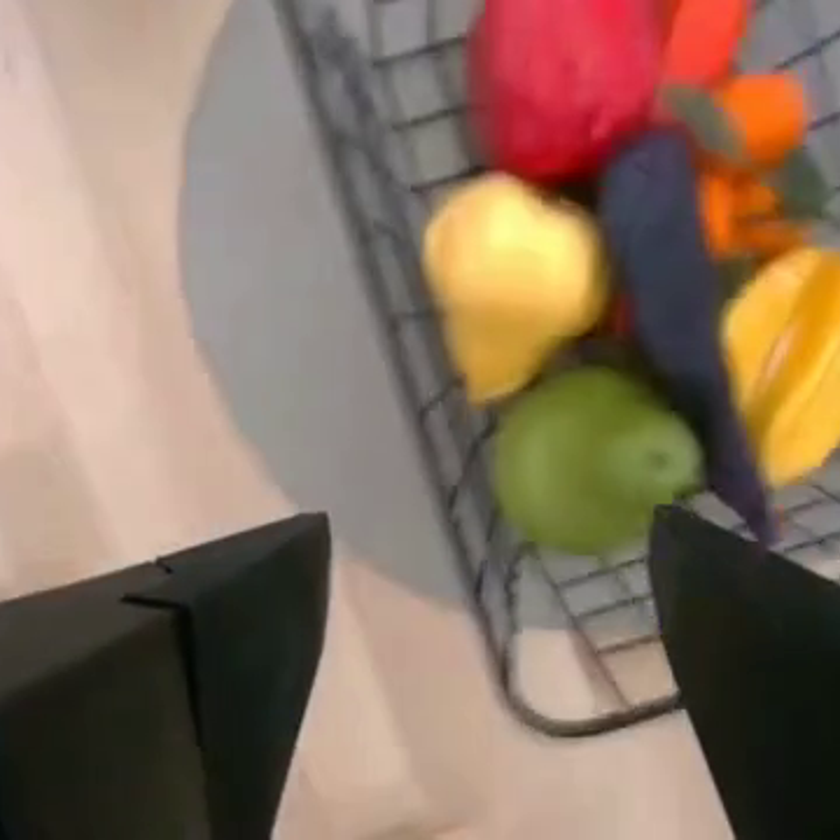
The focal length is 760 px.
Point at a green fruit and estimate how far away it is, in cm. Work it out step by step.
Position in the image: (600, 456)
Edges: (514, 529), (654, 395)
Span in pixels = √((654 - 514)² + (529 - 395)²) = 194 px
Physical span ≈ 7.5 cm
Distance from the camera = focal length · physical span / span in pixels = 760 · 7.5 / 194 = 29.4 cm
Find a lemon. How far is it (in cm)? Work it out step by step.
Position in the image: (516, 267)
Edges: (484, 175), (546, 359)
Span in pixels = √((546 - 484)² + (359 - 175)²) = 194 px
Physical span ≈ 7.4 cm
Distance from the camera = focal length · physical span / span in pixels = 760 · 7.4 / 194 = 29.0 cm
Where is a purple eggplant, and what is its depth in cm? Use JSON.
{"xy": [677, 267], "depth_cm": 26.4}
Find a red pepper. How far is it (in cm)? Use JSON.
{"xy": [563, 68], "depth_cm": 27.5}
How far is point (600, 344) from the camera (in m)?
0.304
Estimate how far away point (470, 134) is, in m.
0.338
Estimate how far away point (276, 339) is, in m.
0.346
